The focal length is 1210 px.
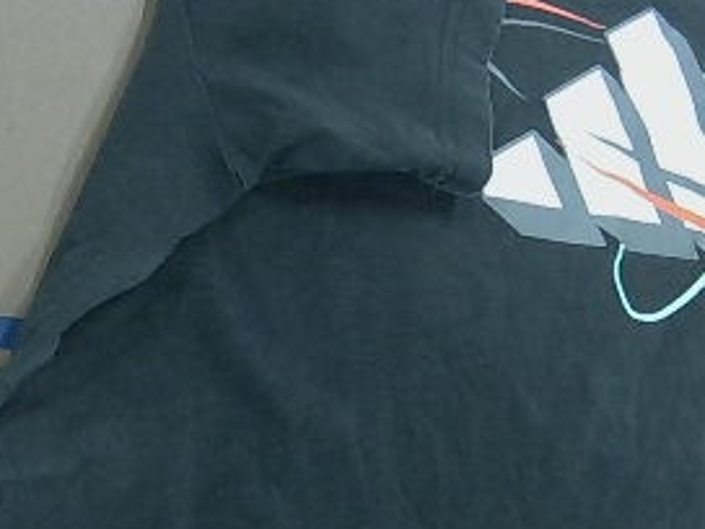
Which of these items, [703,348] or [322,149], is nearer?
[322,149]

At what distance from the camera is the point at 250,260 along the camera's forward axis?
405mm

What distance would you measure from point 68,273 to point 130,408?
46 mm

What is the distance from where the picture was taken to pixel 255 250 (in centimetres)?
40.7

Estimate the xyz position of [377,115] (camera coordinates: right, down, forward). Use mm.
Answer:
(9, -55, 447)

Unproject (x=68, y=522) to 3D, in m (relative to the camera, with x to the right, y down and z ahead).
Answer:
(-0.084, 0.076, 0.352)

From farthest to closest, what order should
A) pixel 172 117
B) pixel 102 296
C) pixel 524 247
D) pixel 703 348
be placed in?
1. pixel 703 348
2. pixel 524 247
3. pixel 172 117
4. pixel 102 296

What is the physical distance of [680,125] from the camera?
1.744ft

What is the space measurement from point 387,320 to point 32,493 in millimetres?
139

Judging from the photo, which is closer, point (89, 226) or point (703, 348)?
point (89, 226)

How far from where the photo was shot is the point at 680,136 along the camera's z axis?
0.530 meters

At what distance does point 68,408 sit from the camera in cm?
36.1

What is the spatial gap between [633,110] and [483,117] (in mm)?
88

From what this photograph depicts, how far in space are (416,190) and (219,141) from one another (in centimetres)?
8.1

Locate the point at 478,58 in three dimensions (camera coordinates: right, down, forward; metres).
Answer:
(0.049, -0.081, 0.480)

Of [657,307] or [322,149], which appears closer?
[322,149]

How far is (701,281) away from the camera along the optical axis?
511 millimetres

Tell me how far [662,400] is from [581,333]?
0.046 meters

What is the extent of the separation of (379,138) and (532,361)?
0.332ft

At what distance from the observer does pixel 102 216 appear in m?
0.378

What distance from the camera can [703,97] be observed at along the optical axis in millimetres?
544

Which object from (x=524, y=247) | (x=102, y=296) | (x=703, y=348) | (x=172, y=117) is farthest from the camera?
(x=703, y=348)

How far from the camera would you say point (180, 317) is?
38.7cm
